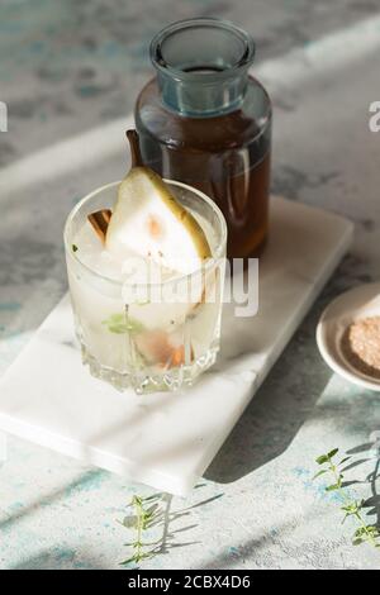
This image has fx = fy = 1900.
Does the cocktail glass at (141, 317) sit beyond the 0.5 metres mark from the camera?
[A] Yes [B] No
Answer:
A
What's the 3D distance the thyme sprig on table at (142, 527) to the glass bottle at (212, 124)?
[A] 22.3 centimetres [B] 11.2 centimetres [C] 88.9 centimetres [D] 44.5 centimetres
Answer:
A
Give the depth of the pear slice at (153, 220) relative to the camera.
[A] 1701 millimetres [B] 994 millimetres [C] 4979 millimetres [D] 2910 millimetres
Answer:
B
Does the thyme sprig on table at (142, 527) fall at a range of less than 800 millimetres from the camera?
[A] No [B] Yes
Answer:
A
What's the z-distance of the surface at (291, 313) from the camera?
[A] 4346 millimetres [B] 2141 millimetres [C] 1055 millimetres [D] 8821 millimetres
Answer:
C
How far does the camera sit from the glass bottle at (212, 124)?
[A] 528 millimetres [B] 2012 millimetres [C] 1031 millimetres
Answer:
C
